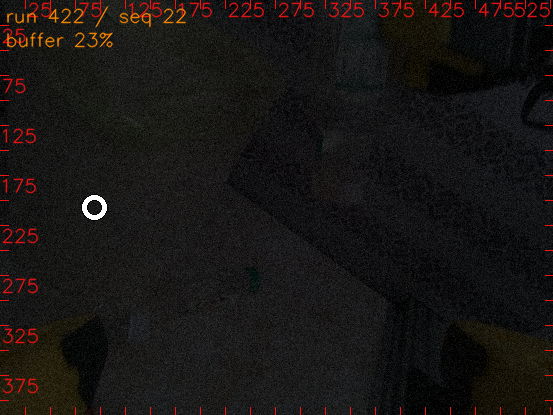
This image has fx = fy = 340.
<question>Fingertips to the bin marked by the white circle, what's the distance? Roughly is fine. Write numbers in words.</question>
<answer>eleven inches</answer>
